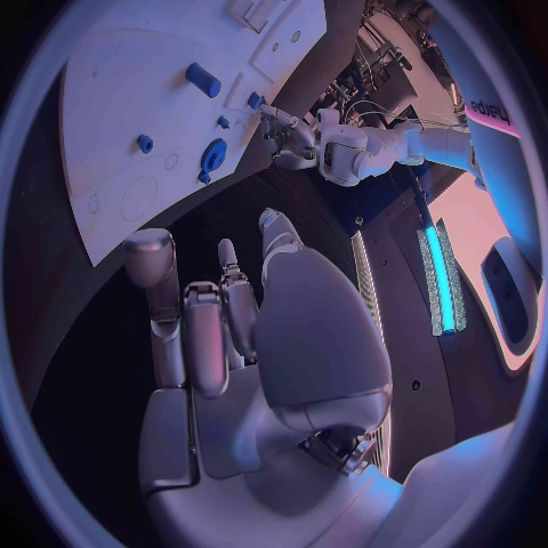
> Depth of the spot at (x=182, y=211) from the viewer? Answer in a sentence.
I'd say 0.32 m.
> depth from camera for the spot at (x=396, y=222)
Tell me briefly.
About 2.15 m.
> Is the spot at (x=224, y=131) farther from the camera than the spot at (x=136, y=198), or is it the other way around? Answer in a sentence.
The more distant is the spot at (x=224, y=131).
> Guess how far the spot at (x=380, y=266) is from the lens. Answer in a sentence.
It's about 2.14 m away.
